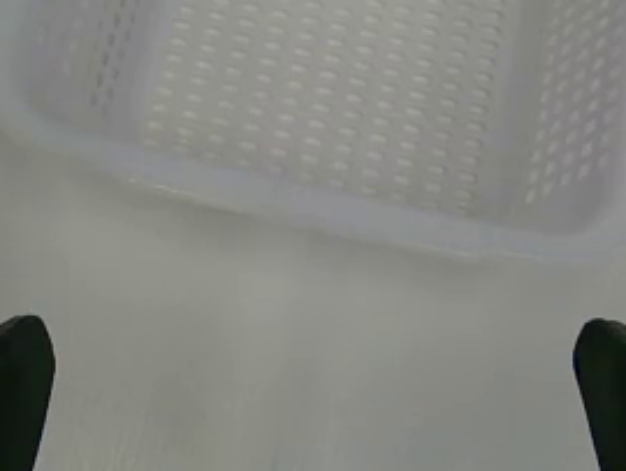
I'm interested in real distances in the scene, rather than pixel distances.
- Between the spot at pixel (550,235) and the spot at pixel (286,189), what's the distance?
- 10.2 centimeters
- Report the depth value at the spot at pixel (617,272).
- 45.1 centimeters
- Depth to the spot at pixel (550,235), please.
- 34.2 centimeters
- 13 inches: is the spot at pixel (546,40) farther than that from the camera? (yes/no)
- Yes
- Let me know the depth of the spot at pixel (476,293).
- 44.1 centimeters
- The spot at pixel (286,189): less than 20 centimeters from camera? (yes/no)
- No
